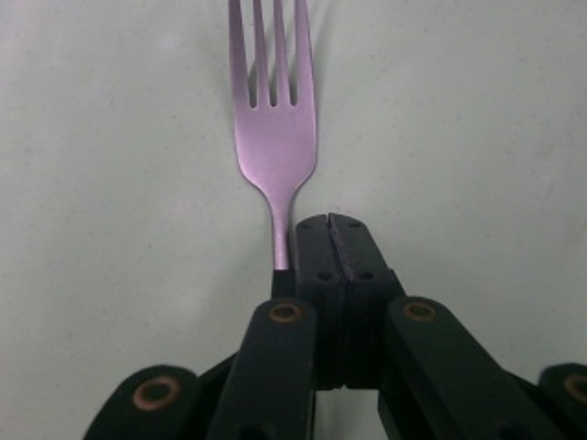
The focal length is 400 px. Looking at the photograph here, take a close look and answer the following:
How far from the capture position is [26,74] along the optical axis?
122mm

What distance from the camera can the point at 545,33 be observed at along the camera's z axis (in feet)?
0.407

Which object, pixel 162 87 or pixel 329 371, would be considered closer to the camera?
pixel 329 371

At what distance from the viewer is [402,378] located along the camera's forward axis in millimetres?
66

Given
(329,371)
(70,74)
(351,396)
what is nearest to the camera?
(329,371)

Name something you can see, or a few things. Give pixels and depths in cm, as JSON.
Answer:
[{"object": "fork", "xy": [274, 138], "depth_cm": 11.8}]

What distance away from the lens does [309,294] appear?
7.6cm

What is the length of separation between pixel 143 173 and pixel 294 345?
79 millimetres

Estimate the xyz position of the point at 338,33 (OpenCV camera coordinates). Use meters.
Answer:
(0.014, -0.058, 0.124)

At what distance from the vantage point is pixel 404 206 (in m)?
0.116

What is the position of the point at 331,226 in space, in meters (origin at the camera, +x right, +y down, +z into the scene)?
(0.009, 0.002, 0.096)

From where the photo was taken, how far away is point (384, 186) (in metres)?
0.117

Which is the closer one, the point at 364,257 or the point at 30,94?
the point at 364,257

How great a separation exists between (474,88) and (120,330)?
126 mm

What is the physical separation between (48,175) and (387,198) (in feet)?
0.329

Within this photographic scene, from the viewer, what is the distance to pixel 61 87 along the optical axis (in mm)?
121

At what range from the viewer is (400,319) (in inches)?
2.68

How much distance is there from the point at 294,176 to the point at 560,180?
7.9 cm
